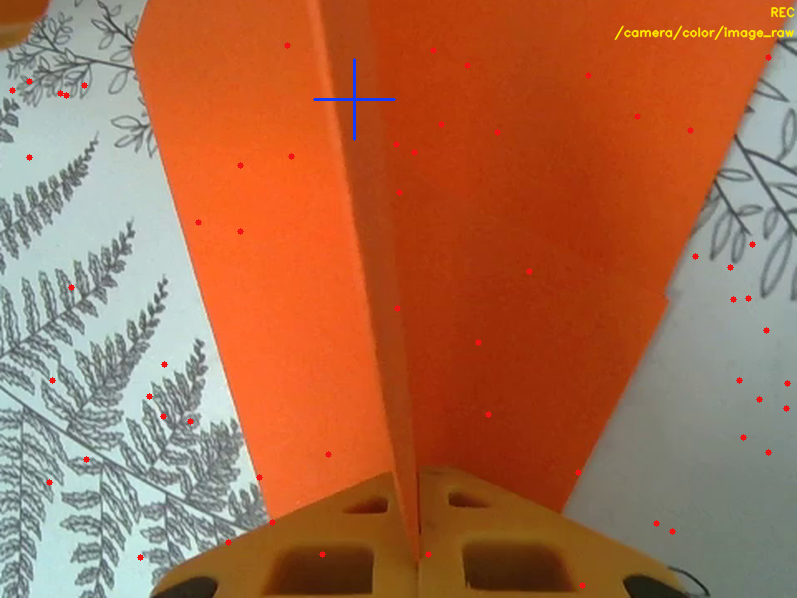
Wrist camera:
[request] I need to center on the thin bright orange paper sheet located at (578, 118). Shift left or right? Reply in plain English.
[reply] Aligning the TCP with the thin bright orange paper sheet located at (578, 118) requires a shift to the right.
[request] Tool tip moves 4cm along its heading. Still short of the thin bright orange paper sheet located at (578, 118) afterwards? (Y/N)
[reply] N
